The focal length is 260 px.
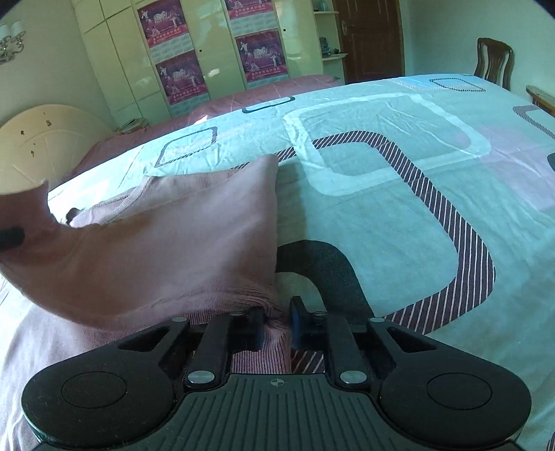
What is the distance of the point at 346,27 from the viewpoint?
202.5 centimetres

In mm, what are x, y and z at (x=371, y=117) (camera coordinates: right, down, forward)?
(130, -170, 315)

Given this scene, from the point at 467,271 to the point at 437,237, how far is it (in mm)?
35

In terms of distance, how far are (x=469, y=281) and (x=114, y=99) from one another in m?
2.78

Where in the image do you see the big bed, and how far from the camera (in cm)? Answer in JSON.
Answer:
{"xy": [399, 215], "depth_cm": 18.6}

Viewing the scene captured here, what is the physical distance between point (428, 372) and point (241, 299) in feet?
0.30

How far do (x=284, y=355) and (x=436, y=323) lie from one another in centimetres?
8.8

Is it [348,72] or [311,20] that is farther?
[348,72]

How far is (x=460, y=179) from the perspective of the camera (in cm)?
19.5

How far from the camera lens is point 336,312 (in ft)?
0.48

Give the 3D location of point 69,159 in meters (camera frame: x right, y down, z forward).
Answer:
(-1.462, -0.565, 1.309)

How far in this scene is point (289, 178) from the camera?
0.832 feet

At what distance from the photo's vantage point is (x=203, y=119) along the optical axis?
4.085 feet

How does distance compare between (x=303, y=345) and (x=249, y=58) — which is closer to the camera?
(x=303, y=345)

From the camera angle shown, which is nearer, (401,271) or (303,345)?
(303,345)

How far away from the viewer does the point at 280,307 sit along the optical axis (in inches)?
5.25

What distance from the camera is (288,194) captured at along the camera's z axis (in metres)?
0.24

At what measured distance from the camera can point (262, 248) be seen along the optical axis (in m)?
0.16
